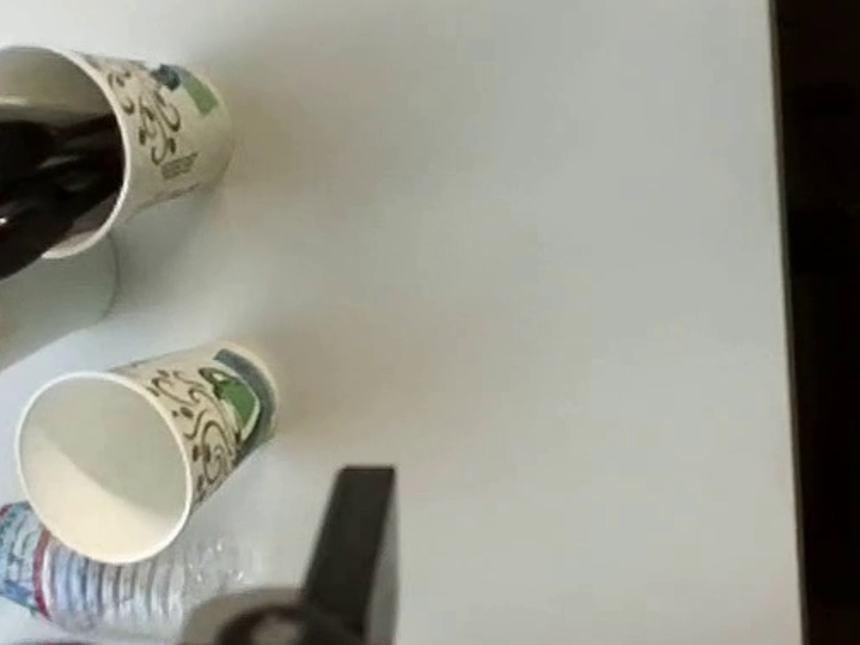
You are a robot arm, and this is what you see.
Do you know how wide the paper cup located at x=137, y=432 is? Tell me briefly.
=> Edge to edge, the paper cup located at x=137, y=432 spans 4.5 in.
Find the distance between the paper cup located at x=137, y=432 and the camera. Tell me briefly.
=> The distance from the camera to the paper cup located at x=137, y=432 is 22.5 in.
